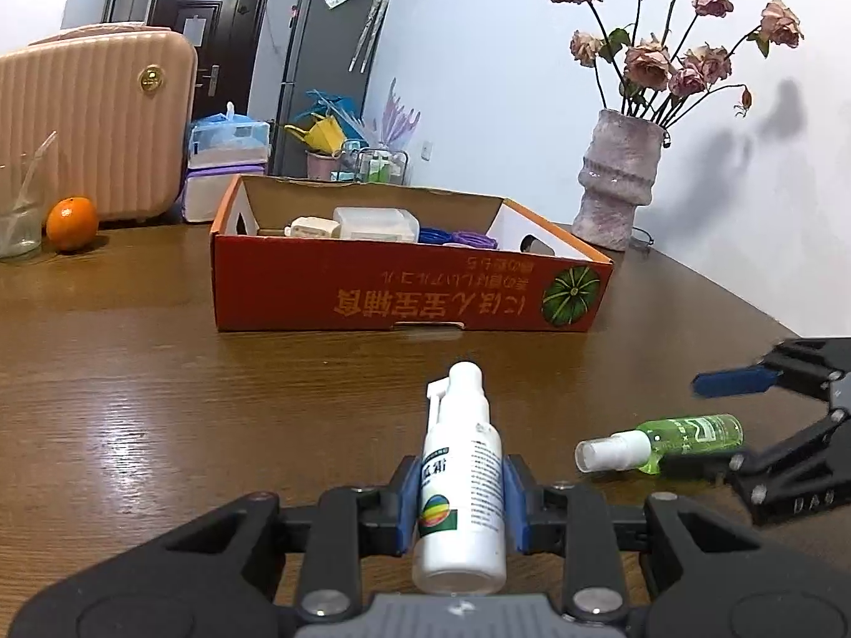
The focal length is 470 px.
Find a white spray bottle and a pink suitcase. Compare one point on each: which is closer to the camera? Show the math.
White spray bottle: pixel (460, 519), depth ≈ 11.7 cm
Pink suitcase: pixel (114, 89), depth ≈ 33.9 cm
Depths: 11.7 < 33.9
Closer to the camera: white spray bottle
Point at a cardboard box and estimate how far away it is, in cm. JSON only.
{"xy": [270, 283], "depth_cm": 29.0}
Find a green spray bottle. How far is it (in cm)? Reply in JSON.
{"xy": [641, 446], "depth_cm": 24.2}
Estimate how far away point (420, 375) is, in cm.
30.4
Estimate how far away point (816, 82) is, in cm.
52.7
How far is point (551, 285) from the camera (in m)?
0.38
